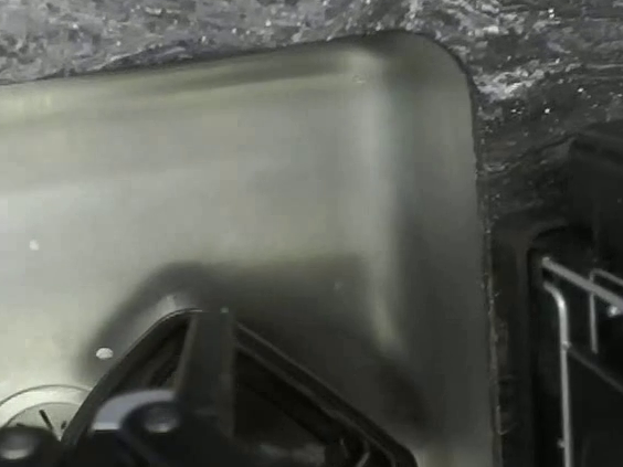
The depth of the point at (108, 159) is 500 millimetres.
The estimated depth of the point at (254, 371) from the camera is 548 millimetres.
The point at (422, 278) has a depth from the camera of 545 millimetres.
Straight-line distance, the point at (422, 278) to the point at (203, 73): 197 millimetres.
